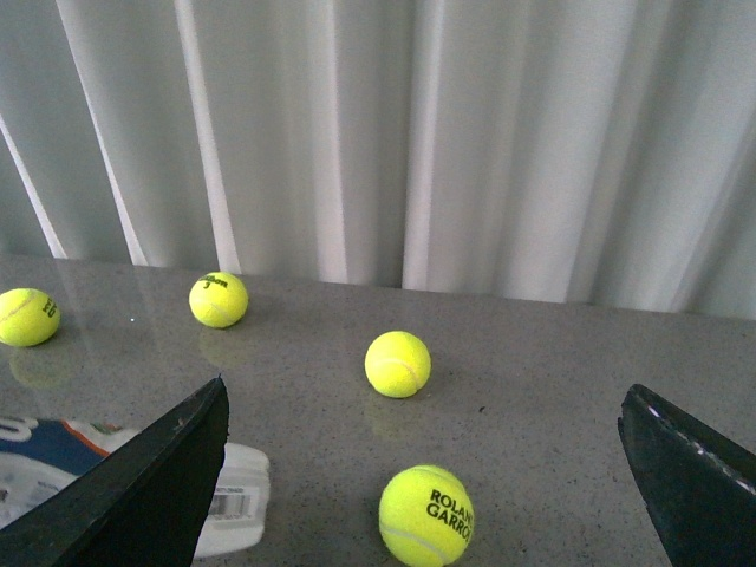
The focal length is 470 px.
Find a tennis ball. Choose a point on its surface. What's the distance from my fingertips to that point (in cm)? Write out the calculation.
Where the fingertips would meet: at (415, 394), depth ≈ 10.0 cm
Tennis ball: at (427, 516), depth ≈ 30.5 cm
Ahead = object depth − fingertip depth = 30.5 − 10.0 = 20.5 cm
Right of the fingertips ≈ 2.4 cm
Down from the fingertips ≈ 12.6 cm
Total distance = √(ahead² + right² + down²) = √(20.5² + 2.4² + 12.6²) = 24.2 cm
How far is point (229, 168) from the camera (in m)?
0.620
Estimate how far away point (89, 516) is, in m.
0.062
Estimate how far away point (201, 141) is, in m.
0.597
